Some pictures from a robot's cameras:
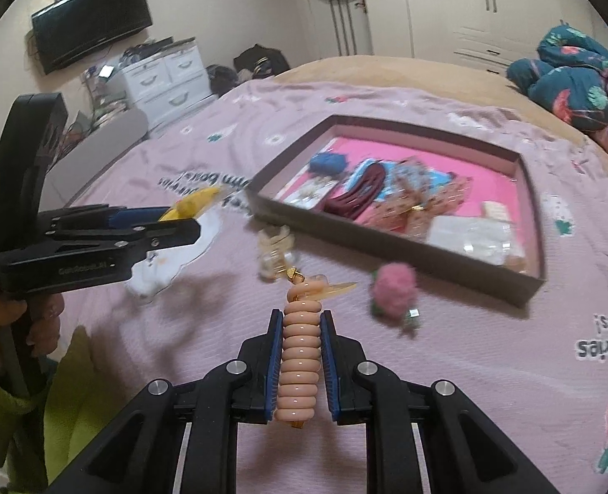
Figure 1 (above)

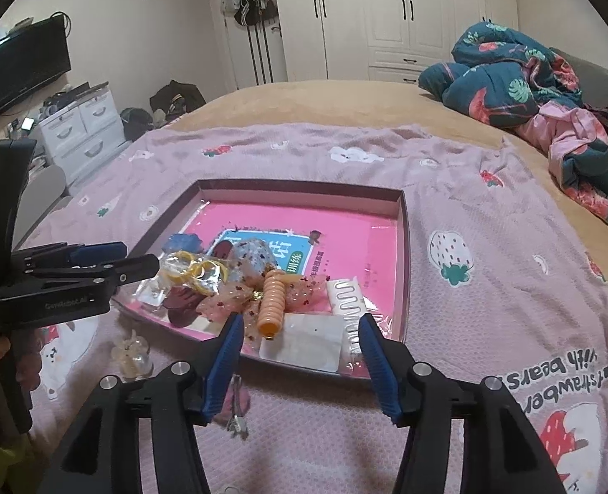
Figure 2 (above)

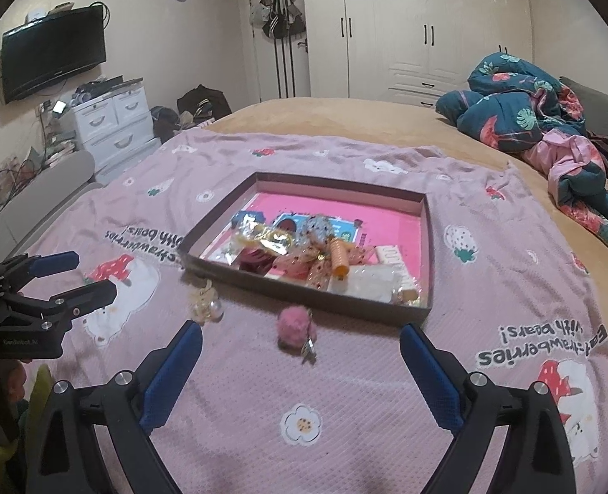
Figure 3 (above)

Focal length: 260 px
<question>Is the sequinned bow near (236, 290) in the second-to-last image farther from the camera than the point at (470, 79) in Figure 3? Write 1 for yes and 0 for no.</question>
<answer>0</answer>
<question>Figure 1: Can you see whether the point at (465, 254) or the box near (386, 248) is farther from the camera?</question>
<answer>box near (386, 248)</answer>
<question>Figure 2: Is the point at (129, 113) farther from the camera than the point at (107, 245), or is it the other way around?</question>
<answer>point at (129, 113)</answer>
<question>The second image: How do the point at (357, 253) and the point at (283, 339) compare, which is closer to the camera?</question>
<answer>point at (283, 339)</answer>
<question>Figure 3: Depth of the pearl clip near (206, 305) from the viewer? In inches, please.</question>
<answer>10.0</answer>
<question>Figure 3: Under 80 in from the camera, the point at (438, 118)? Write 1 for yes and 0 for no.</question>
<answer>1</answer>
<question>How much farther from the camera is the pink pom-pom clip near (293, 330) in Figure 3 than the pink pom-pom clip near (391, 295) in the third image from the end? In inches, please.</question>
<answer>2.0</answer>
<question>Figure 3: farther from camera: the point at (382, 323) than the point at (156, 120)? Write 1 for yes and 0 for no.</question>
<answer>0</answer>
